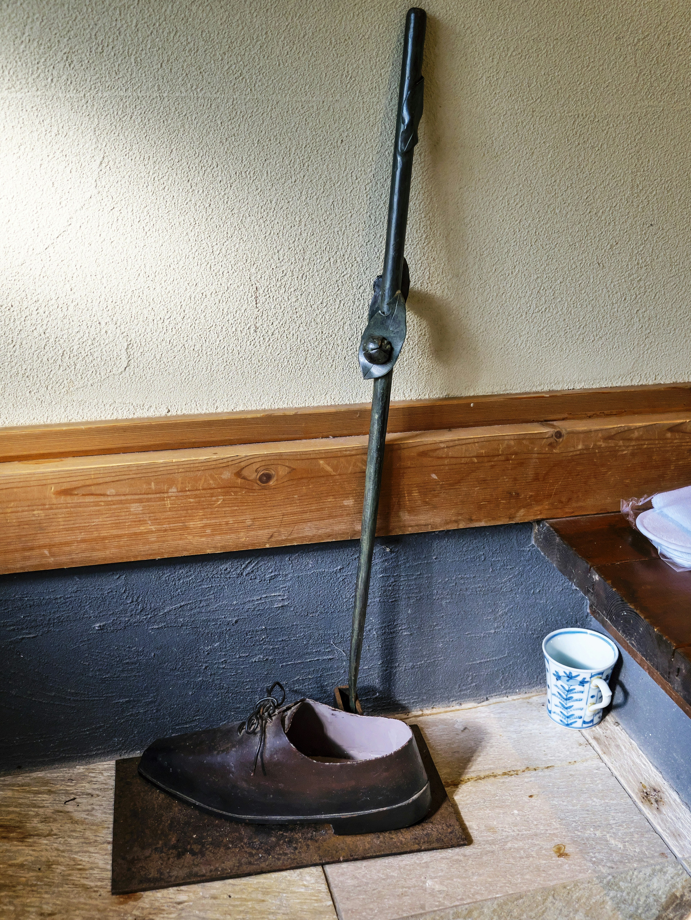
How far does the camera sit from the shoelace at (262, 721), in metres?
0.990 m.
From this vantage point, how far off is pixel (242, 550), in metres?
1.029 m.
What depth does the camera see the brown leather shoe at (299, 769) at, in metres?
0.965 m.
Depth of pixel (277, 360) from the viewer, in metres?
0.982 m.
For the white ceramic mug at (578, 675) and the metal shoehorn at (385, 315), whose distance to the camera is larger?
The white ceramic mug.
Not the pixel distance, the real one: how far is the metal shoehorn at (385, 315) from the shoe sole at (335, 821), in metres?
0.486 m.
